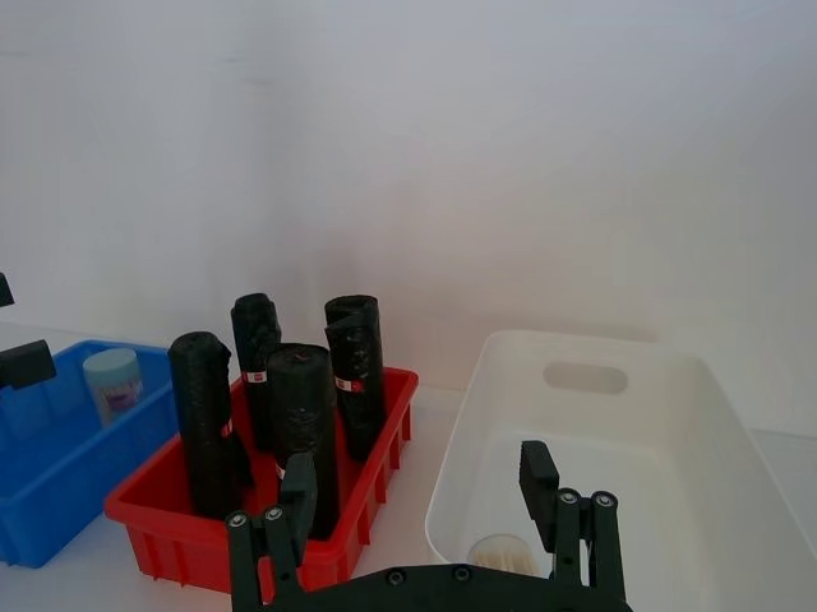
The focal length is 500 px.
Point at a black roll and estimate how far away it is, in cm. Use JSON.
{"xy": [352, 315], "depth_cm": 42.6}
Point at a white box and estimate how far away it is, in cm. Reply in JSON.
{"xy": [636, 421], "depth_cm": 48.6}
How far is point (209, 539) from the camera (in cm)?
31.8
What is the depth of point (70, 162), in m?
0.647
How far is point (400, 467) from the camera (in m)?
0.482
